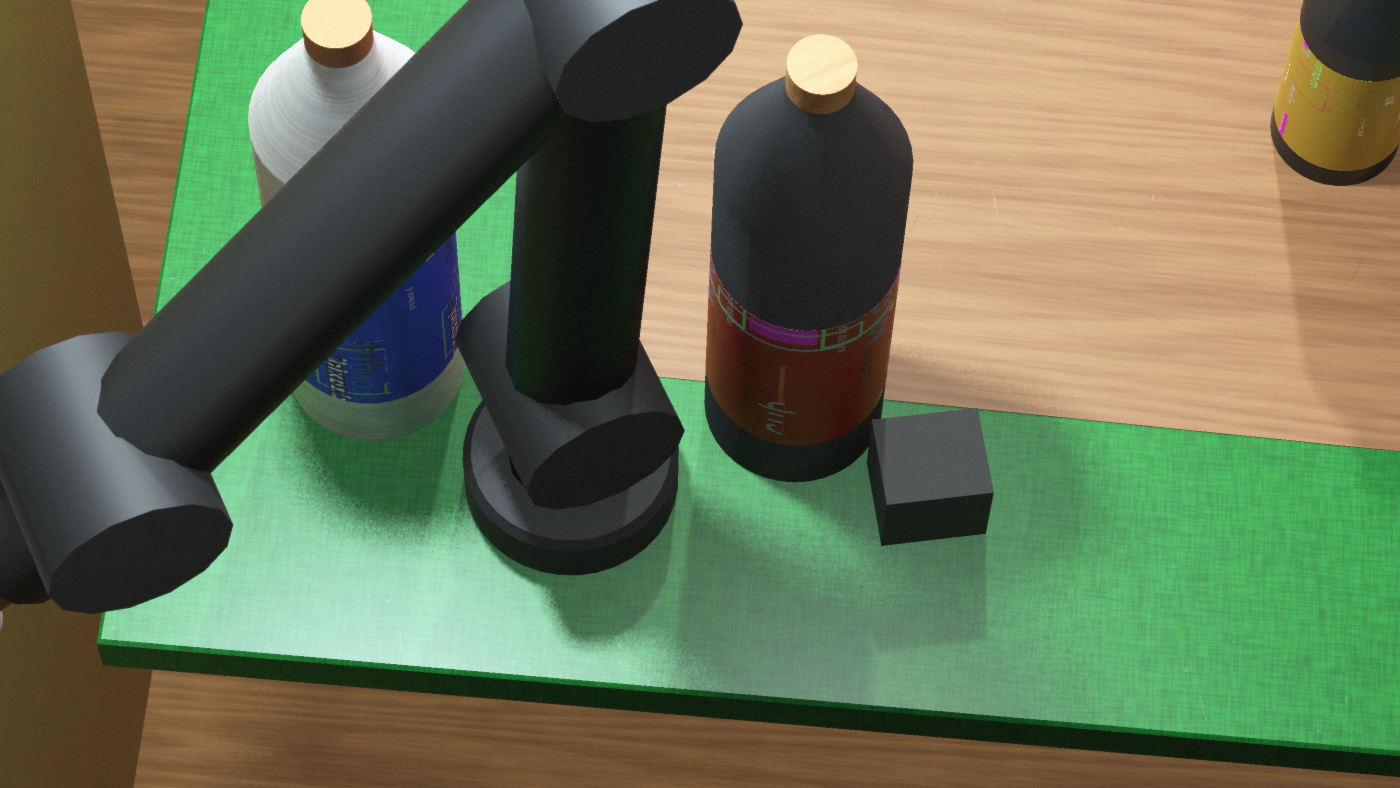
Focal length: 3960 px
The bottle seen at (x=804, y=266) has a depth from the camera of 1.74 m.
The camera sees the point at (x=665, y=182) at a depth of 2.01 m.
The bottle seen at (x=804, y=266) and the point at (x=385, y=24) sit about 0.40 m from each other.
